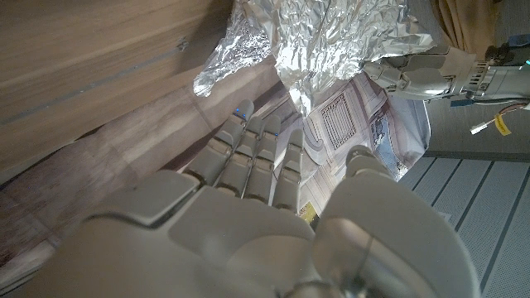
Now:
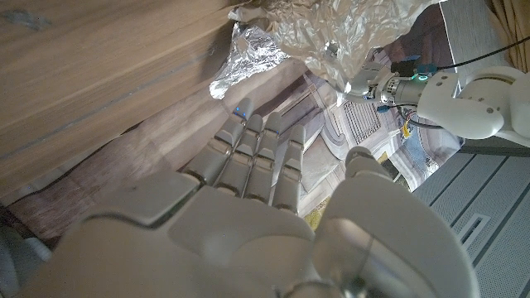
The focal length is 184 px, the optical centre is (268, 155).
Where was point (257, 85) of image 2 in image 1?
[235, 89]
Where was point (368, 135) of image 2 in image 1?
[345, 140]
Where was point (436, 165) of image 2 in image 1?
[405, 169]
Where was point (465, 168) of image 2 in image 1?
[428, 170]
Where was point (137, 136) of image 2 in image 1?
[96, 143]
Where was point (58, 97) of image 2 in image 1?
out of view
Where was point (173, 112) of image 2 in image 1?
[140, 115]
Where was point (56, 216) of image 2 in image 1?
out of view
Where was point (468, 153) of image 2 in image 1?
[430, 157]
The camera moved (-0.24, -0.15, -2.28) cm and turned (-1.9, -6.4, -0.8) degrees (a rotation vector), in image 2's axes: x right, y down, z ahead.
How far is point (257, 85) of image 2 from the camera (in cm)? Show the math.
In image 1: (235, 89)
Lens distortion: small, but non-square pixels can throw off triangulation
Depth by eye ≈ 65.0 cm
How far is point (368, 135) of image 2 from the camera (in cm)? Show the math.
In image 1: (345, 140)
Lens distortion: small
Corrected for the turn = (345, 140) rotated by (1.9, 6.4, 0.8) degrees = (371, 134)
Shift in x = 371 − 368 = 3 px, too small to triangulate
Depth by eye ≈ 81.8 cm
